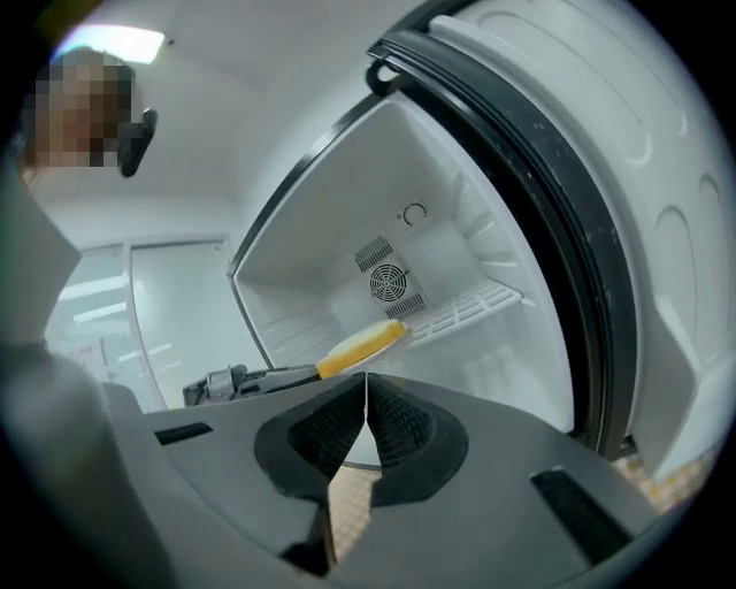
the surface at <338, 321> z distance from camera - 448 millimetres
real distance the surface at <406, 242> to the surface at <234, 253> - 1791 millimetres
the surface at <338, 321> to the surface at <378, 254> straight line - 203 millimetres
